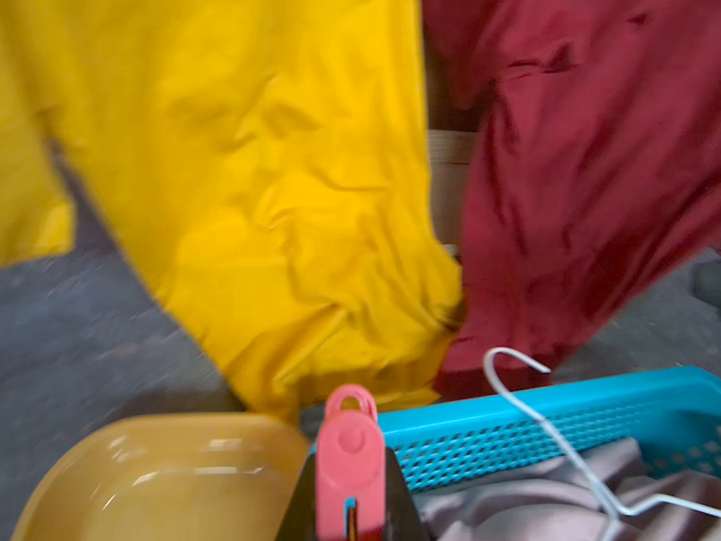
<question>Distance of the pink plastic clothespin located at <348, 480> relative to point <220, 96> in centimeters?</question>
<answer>In the real scene, point <220, 96> and the pink plastic clothespin located at <348, 480> are separated by 25.5 centimeters, point to point.</answer>
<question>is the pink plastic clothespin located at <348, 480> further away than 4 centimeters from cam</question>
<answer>Yes.</answer>
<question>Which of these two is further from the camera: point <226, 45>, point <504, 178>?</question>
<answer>Of point <226, 45> and point <504, 178>, the more remote from the camera is point <504, 178>.</answer>
